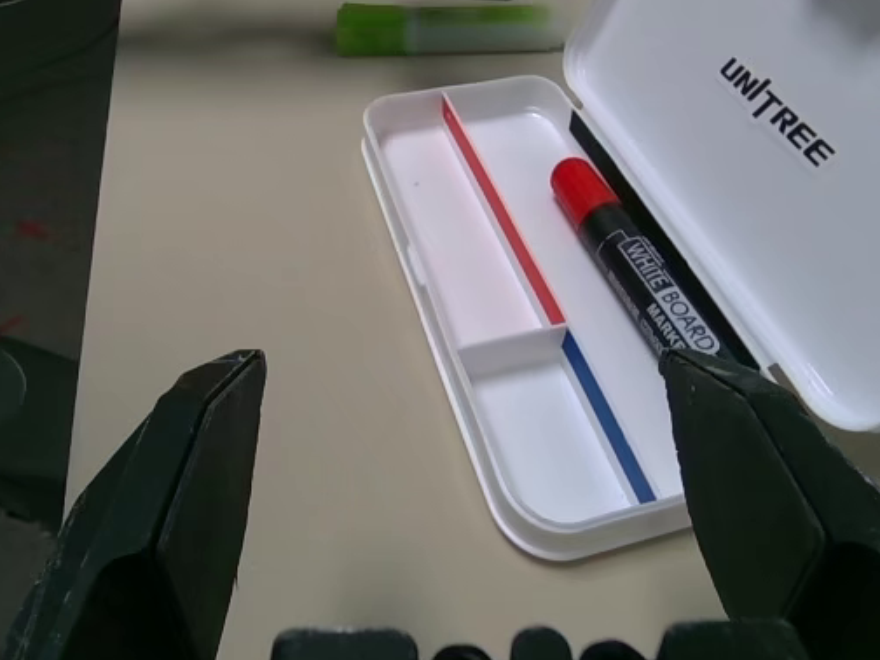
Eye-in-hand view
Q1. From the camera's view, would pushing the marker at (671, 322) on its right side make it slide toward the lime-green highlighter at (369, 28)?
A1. Yes

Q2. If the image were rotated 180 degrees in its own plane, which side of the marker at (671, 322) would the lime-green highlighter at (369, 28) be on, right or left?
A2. Right

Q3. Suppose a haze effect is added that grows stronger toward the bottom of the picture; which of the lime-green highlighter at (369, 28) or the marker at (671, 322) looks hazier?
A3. The marker

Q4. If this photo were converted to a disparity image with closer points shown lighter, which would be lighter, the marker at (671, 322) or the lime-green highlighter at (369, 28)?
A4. The marker

